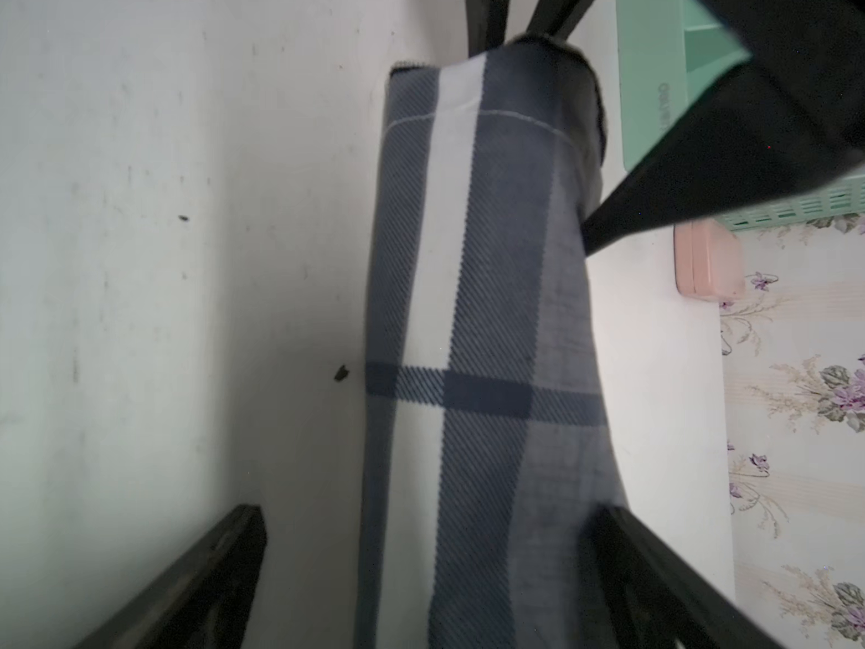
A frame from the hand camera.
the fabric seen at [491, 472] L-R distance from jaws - right: 16 millimeters
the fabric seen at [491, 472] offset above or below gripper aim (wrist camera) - up: 22 millimeters
